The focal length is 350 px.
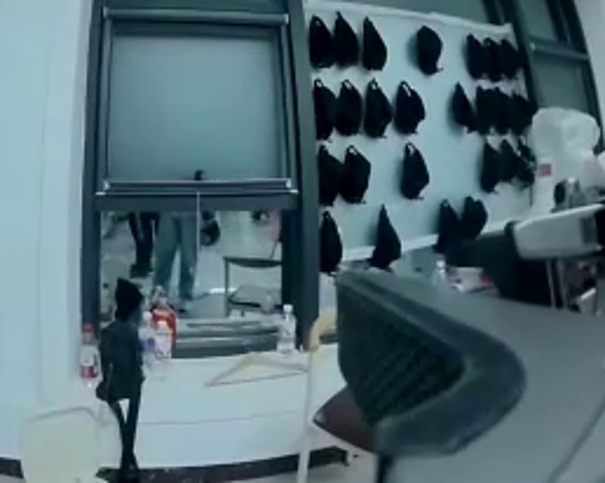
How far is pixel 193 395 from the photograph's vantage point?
50.82 inches

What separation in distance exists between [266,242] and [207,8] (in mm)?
1104

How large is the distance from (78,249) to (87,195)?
215mm

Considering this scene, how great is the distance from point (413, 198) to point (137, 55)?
151.5 centimetres

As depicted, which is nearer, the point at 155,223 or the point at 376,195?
the point at 155,223

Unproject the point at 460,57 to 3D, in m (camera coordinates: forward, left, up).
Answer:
(1.954, -0.999, 0.982)

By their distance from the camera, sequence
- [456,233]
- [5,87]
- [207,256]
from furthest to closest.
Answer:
[456,233] → [207,256] → [5,87]

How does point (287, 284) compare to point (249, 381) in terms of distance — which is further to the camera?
point (287, 284)

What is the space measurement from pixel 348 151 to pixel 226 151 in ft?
1.902

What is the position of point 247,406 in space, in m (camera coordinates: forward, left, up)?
(1.349, 0.167, -0.611)

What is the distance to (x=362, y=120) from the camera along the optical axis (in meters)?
1.710

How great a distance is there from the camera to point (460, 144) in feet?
6.555

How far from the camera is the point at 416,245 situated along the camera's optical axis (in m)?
1.928

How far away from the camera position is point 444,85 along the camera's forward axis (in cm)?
191.3

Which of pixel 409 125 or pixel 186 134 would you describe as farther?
pixel 409 125

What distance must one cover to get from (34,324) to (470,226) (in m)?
2.083

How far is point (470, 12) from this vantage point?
2099 mm

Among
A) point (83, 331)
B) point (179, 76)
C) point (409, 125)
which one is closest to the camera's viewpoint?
point (83, 331)

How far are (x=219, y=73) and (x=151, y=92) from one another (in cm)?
32.1

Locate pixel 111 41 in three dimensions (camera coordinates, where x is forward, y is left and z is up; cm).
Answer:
(116.3, 77.8, 82.0)

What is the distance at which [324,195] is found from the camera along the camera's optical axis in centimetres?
165.1

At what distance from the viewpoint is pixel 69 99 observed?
0.894m

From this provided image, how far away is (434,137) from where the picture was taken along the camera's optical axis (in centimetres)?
191.3
